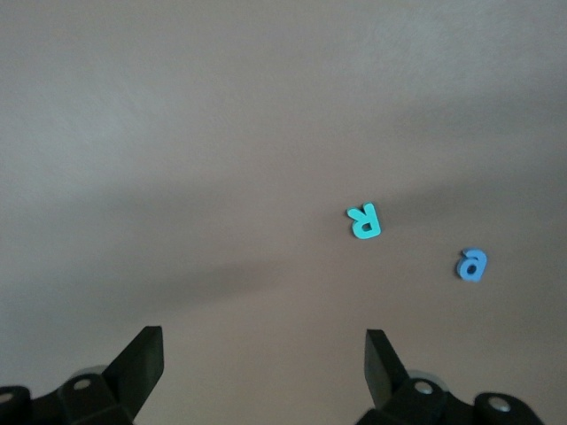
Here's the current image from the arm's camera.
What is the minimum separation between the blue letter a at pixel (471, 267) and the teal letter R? 88 millimetres
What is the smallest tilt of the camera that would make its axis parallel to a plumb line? 15°
